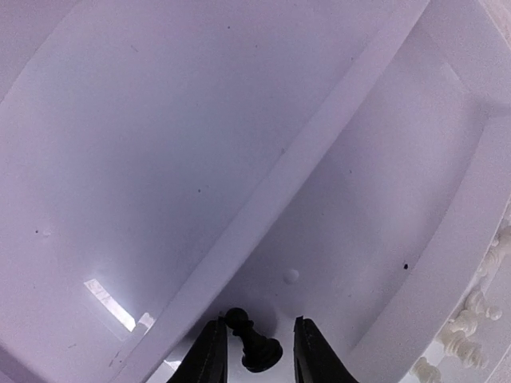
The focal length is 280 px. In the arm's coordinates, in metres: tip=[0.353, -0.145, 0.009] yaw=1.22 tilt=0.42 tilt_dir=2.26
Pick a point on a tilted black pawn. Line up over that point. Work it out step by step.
Tilted black pawn: at (259, 349)
Where the gripper would land: (259, 331)
Offset right in the image ≈ -0.002 m
Offset up in the image ≈ -0.004 m
Image right, in the arm's axes = (cos(yaw), sin(yaw)) = (cos(1.22), sin(1.22)) = (0.344, 0.939)
Image up, in the arm's axes = (-sin(yaw), cos(yaw)) = (-0.939, 0.344)
Move = offset right · image right + offset up · image up = -0.002 · (0.344, 0.939) + (-0.004) · (-0.939, 0.344) = (0.003, -0.003) m
Goal = tip + move = (0.353, -0.145) + (0.003, -0.003) = (0.356, -0.148) m
Distance to move = √(0.003² + (-0.003)²) = 0.004 m
Lined up before moving (within 0.02 m)? 0.004 < 0.02, so yes
